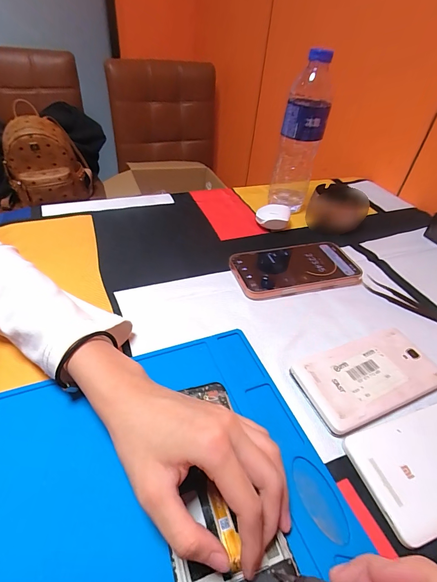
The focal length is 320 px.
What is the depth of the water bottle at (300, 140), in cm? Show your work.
Endpoints: (323, 49), (282, 205)
True span ~ 25.7 cm
Span in pixels = sqrt((323 - 282)**2 + (205 - 49)**2) = 161 px
Depth = focal length * true span / span in pixels = 320 * 25.7 / 161 = 51.1 cm
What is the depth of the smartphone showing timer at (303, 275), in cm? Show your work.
Endpoints: (236, 279), (354, 262)
True span ~ 15.9 cm
Span in pixels = sqrt((354 - 236)**2 + (279 - 262)**2) = 119 px
Depth = focal length * true span / span in pixels = 320 * 15.9 / 119 = 42.8 cm
